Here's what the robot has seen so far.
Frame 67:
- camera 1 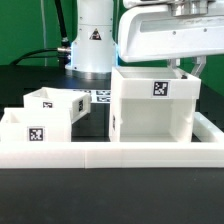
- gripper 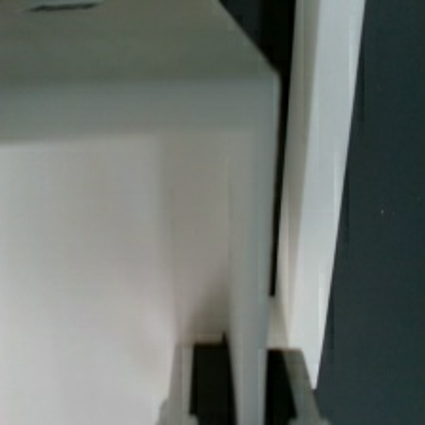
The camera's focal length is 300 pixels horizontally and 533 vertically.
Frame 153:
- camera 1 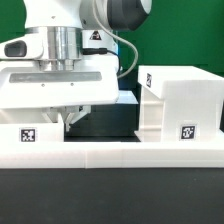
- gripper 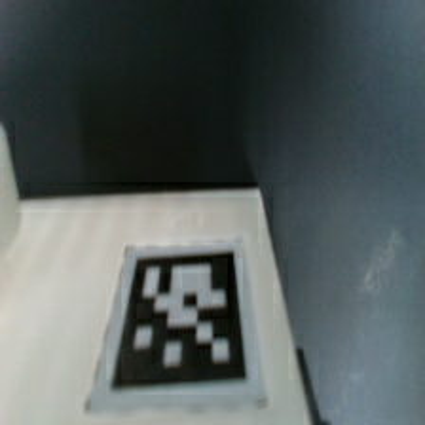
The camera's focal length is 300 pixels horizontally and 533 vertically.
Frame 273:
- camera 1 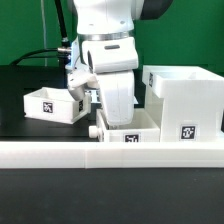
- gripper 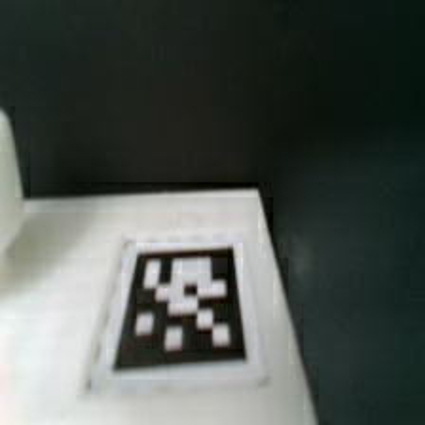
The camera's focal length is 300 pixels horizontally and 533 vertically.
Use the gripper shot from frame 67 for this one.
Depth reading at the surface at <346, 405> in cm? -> The depth is 22.6 centimetres.
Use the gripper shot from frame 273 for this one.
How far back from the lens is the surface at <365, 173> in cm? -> About 8.1 centimetres from the camera.
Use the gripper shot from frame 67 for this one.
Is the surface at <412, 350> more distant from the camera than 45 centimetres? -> no
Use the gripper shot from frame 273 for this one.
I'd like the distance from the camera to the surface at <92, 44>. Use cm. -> Its depth is about 7.0 centimetres.
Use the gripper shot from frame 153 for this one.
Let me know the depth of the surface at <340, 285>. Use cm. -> Close to 8.4 centimetres.
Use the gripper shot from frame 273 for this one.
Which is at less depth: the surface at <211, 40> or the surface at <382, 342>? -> It looks like the surface at <211, 40> is nearer.
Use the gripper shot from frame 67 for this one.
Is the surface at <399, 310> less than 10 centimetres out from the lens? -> no
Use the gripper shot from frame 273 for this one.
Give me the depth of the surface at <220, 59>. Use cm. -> 7.2 centimetres.
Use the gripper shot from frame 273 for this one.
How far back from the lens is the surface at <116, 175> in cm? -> Estimated at 7.8 centimetres.
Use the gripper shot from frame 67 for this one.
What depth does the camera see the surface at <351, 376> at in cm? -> It's roughly 21.9 centimetres from the lens.
